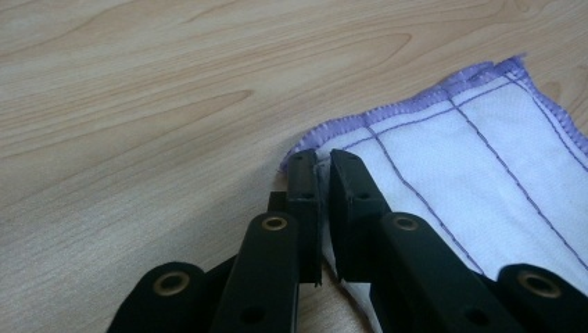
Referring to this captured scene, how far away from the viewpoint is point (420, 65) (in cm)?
15.5

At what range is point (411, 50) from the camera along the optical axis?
159 millimetres

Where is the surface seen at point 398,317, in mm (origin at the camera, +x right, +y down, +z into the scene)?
(21, 31, 62)

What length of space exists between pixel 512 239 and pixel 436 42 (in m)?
0.115

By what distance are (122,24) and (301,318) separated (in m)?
0.138

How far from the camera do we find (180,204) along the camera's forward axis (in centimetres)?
10.1

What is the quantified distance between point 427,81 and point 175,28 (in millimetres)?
123

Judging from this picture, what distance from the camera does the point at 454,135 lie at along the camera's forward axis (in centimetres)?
12.0

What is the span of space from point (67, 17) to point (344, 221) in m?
0.141

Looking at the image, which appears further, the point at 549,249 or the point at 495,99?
the point at 495,99

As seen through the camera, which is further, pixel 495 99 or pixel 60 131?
pixel 495 99

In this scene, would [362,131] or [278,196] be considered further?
[362,131]

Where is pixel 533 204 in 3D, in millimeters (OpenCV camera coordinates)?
(88, 14, 109)

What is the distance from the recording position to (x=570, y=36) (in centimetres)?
19.6

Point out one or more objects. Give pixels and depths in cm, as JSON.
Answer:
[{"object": "folded cloth", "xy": [479, 172], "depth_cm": 11.2}]

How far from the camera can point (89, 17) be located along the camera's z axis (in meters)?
0.127

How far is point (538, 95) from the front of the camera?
0.479ft

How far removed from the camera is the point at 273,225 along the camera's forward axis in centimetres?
7.2
